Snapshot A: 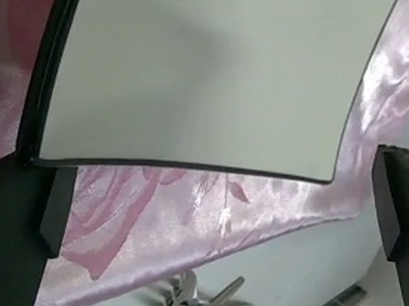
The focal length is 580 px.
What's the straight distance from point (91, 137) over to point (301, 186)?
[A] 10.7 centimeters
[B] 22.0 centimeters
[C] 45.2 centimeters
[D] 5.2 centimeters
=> [B]
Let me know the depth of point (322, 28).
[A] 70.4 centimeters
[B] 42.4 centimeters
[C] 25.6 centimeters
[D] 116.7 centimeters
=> [C]
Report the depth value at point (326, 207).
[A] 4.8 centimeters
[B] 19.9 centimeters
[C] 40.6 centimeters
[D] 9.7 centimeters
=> [C]
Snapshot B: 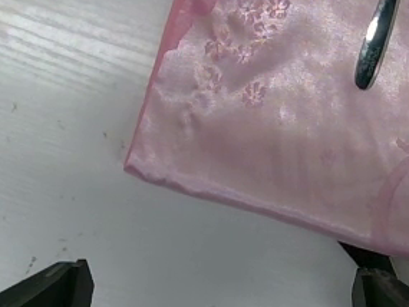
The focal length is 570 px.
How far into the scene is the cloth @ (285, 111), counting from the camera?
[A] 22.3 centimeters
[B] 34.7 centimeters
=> [B]
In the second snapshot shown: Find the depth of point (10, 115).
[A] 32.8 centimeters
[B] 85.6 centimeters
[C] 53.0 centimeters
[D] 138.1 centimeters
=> [A]
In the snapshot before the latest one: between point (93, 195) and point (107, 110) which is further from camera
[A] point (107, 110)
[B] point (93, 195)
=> [B]
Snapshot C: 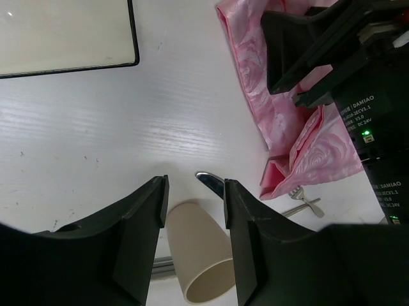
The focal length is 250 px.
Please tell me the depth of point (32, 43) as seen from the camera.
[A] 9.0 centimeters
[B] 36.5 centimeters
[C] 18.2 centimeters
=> [C]
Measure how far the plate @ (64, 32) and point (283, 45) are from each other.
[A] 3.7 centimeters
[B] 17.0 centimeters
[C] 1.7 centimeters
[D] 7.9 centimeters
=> [B]
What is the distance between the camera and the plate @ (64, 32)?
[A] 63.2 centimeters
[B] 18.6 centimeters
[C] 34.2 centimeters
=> [B]
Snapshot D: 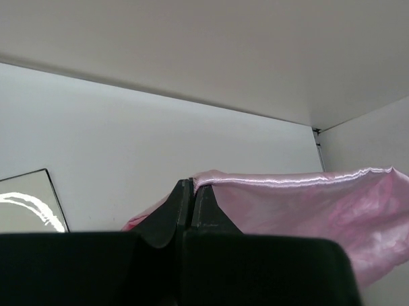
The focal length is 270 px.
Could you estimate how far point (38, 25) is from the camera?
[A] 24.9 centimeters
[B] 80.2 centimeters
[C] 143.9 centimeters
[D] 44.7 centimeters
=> [D]
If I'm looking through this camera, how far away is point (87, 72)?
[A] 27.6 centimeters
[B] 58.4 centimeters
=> [B]
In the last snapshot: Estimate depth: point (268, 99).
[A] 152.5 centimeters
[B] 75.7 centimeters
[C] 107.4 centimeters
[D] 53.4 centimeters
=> [B]
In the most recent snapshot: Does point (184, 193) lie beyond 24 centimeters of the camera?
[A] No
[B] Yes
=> [A]
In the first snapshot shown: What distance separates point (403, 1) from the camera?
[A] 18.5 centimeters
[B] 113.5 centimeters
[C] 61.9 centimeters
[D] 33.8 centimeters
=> [D]
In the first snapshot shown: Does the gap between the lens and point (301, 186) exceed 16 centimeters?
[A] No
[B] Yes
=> [B]
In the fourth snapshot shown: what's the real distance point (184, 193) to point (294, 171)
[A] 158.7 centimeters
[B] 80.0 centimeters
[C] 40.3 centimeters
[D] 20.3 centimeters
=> [B]
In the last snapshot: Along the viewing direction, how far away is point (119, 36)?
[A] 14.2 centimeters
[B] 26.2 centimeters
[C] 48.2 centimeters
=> [C]
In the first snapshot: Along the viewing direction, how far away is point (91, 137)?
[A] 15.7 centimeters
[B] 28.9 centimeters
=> [A]
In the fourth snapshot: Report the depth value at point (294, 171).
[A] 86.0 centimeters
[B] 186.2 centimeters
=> [A]
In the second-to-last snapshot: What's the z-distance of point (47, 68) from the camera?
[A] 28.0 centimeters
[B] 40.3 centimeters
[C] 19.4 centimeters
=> [C]
